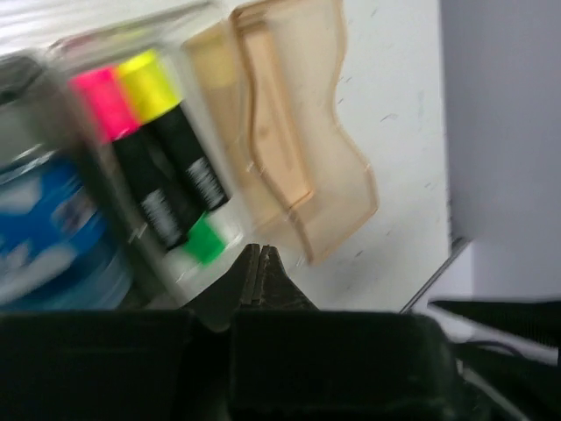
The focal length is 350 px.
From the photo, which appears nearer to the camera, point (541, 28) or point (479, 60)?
point (541, 28)

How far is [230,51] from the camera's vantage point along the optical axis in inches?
9.20

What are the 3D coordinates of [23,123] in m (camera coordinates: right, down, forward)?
(-0.125, -0.045, 0.170)

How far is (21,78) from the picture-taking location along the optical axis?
166mm

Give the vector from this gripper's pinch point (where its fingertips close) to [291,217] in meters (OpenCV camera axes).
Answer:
(0.021, -0.014, 0.151)

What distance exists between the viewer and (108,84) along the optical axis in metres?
0.166

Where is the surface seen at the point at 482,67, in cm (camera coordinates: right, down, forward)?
(26.8, -18.7, 43.7)

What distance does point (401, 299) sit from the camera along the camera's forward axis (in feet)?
1.524

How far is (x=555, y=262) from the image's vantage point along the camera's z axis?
498 mm

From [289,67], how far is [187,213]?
5.61 inches

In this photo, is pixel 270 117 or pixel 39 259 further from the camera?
pixel 270 117

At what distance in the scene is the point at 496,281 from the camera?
1.915ft

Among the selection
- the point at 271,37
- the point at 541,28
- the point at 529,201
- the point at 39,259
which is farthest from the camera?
the point at 529,201

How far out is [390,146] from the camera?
0.375 meters

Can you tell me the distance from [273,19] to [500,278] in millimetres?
562

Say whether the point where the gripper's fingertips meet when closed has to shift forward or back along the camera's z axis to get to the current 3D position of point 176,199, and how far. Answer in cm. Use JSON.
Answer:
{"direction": "forward", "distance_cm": 5.8}

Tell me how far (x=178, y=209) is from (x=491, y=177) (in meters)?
0.481

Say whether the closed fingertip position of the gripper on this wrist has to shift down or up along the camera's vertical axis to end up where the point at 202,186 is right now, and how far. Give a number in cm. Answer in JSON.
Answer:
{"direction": "up", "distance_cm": 3.4}

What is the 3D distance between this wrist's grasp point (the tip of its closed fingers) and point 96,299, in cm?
7.5

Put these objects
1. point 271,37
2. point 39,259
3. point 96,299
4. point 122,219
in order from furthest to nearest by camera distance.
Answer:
point 271,37 > point 122,219 > point 96,299 > point 39,259

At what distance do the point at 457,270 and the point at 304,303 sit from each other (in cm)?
56.3

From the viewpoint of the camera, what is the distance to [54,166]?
5.52 inches

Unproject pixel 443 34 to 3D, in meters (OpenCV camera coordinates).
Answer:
(0.222, -0.235, 0.446)

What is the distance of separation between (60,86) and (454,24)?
461 millimetres

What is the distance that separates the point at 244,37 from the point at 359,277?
0.272 m

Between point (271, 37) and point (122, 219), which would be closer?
point (122, 219)

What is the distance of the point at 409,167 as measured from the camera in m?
0.408
